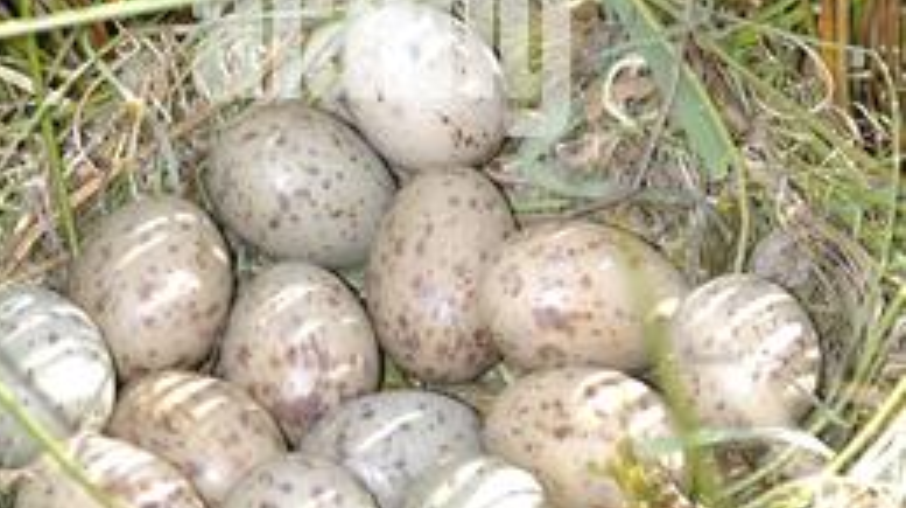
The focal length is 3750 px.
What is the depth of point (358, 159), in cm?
70.0
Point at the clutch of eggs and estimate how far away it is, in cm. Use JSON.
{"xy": [358, 369], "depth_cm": 68.4}
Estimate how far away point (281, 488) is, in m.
0.640
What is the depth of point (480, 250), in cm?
68.6
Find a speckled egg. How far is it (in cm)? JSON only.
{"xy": [435, 275], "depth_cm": 68.2}
